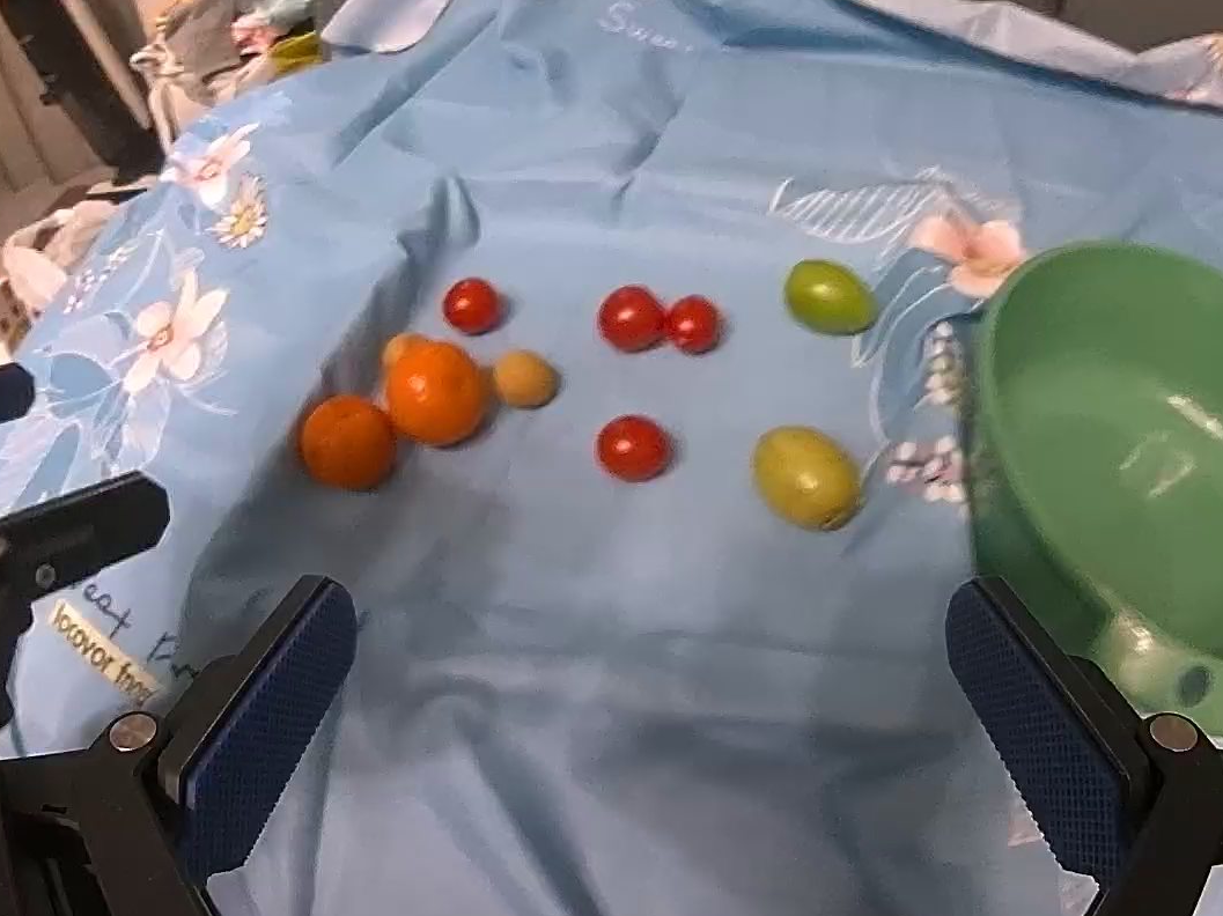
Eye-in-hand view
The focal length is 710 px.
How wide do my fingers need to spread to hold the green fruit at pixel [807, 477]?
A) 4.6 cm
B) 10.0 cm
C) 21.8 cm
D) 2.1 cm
A) 4.6 cm

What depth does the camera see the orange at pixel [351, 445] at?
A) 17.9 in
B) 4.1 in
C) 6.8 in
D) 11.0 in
D) 11.0 in

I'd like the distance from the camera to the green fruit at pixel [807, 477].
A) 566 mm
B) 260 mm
B) 260 mm

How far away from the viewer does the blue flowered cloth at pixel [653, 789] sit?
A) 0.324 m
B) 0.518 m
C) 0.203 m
C) 0.203 m

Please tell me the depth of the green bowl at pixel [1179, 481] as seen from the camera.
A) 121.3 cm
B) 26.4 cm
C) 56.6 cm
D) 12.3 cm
B) 26.4 cm

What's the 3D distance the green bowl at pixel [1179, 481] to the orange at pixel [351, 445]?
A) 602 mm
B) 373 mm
B) 373 mm

